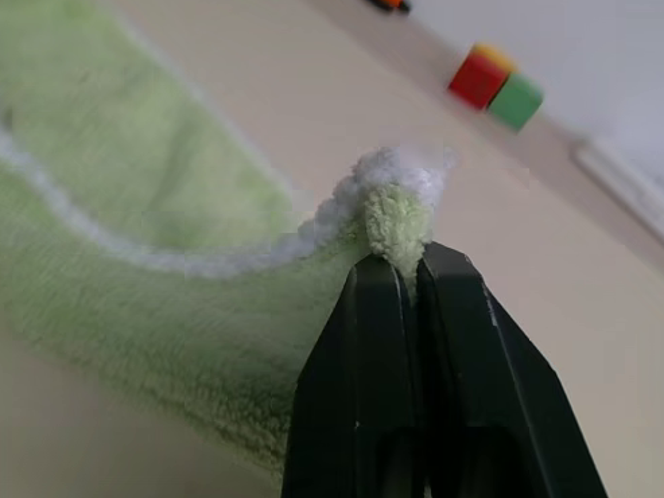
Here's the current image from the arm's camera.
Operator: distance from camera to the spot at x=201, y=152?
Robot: 9.1 inches
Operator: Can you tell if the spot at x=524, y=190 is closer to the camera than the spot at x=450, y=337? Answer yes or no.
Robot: no
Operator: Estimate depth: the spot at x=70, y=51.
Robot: 9.7 inches
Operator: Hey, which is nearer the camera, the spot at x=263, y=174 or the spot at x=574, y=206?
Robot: the spot at x=263, y=174
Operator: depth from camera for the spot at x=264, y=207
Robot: 8.9 inches
